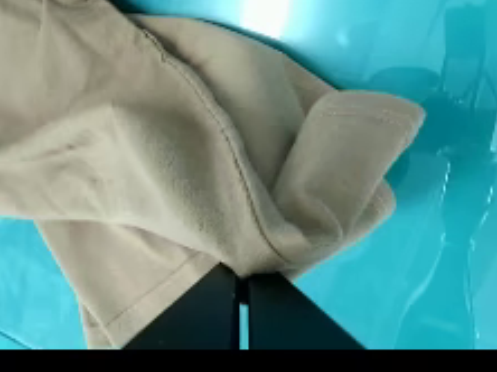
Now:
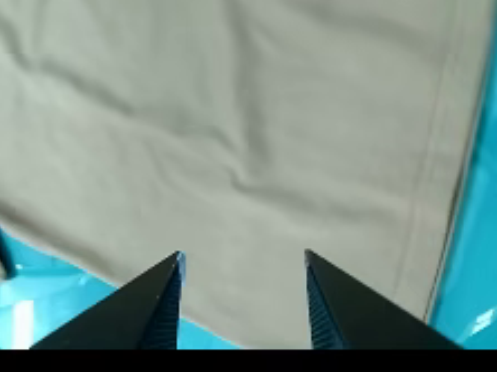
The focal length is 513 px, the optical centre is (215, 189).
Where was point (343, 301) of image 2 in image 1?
on the gripper
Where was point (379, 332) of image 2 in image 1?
on the gripper
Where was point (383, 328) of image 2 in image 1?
on the gripper
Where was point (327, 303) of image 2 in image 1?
on the gripper
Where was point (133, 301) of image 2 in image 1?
on the gripper
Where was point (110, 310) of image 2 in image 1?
on the gripper
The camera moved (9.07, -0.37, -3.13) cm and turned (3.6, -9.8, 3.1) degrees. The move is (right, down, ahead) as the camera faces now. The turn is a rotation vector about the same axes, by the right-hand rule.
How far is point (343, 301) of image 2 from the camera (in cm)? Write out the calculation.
Match in image 1: it moves with the camera, so can't triangulate
Depth: about 13.1 cm
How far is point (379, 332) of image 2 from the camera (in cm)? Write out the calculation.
Match in image 1: it moves with the camera, so can't triangulate
Depth: about 11.3 cm
